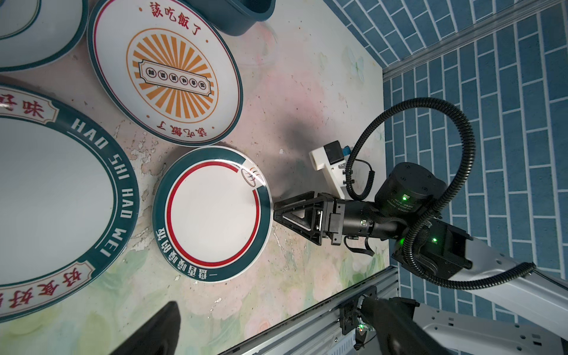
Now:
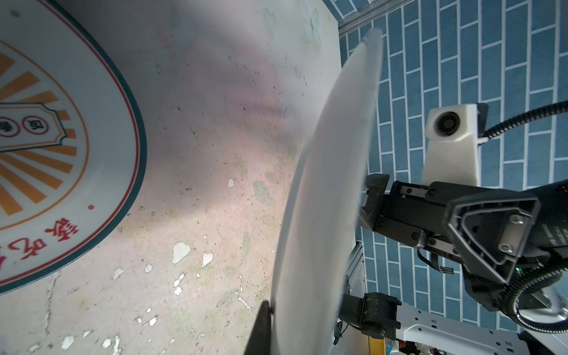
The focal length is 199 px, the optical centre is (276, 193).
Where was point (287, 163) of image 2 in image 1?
hidden
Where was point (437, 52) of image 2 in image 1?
[477, 90]
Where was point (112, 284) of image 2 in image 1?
[211, 173]
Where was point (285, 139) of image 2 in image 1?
[324, 139]
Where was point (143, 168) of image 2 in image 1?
[238, 117]
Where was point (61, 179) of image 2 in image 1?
[205, 111]
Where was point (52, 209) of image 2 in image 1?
[198, 123]
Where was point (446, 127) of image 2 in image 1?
moved
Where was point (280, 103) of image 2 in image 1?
[324, 113]
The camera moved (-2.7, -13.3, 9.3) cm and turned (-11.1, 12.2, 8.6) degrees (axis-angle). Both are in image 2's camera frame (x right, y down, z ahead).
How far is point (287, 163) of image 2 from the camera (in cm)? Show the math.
In image 1: hidden, so can't triangulate
Depth ≈ 37.9 cm
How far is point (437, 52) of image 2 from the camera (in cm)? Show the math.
In image 1: (477, 90)
Lens distortion: small, but non-square pixels can throw off triangulation
Depth ≈ 57.3 cm
